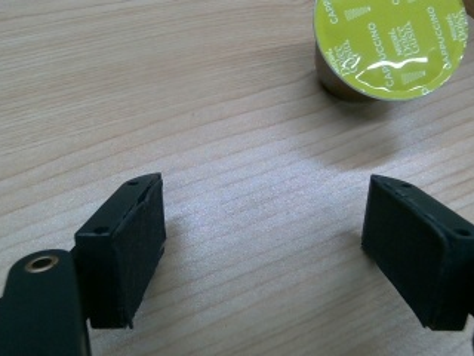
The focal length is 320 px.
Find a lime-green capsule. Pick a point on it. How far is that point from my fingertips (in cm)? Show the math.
Where the fingertips would meet: pixel (261, 199), depth ≈ 11.4 cm
Lime-green capsule: pixel (388, 45), depth ≈ 10.8 cm
Ahead = object depth - fingertip depth = 10.8 - 11.4 = -0.6 cm
Right of the fingertips ≈ 4.3 cm
Down from the fingertips ≈ -5.2 cm
Straight-line distance = sqrt(ahead^2 + right^2 + down^2) = sqrt((-0.6)^2 + 4.3^2 + (-5.2)^2) = 6.8 cm
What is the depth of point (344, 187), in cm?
11.8
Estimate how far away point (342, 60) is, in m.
0.108
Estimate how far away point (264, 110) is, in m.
0.136
